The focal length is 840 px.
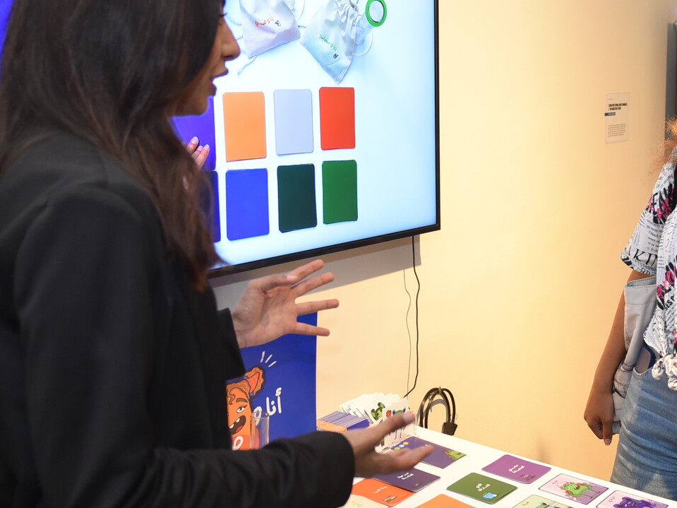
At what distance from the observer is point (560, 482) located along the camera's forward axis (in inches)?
63.1

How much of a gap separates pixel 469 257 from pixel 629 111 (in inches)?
38.5

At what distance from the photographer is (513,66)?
2.27m

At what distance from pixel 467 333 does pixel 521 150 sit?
21.4 inches

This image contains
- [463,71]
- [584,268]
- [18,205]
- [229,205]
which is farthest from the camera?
[584,268]

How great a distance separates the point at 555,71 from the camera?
2.42m

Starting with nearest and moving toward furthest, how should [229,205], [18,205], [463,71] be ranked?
[18,205], [229,205], [463,71]

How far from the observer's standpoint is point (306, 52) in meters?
1.67

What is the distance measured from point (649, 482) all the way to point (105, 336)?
48.7 inches

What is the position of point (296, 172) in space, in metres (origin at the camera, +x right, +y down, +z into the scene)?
(-0.08, -0.16, 1.69)

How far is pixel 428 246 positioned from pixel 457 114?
346mm

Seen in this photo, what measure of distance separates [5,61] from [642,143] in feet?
7.93

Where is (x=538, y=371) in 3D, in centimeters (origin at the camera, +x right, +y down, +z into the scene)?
(62, 36, 255)

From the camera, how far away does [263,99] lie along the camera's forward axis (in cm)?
161

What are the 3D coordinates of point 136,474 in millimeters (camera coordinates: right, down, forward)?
(-177, 198, 801)

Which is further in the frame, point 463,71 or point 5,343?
point 463,71

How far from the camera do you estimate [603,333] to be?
284cm

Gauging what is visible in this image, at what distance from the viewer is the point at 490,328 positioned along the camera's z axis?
7.65ft

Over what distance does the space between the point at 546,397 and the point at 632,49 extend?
3.94 feet

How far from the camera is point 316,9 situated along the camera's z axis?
1.67 meters

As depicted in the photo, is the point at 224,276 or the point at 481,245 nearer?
the point at 224,276

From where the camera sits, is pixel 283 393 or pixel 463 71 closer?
pixel 283 393

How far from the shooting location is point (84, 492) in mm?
794
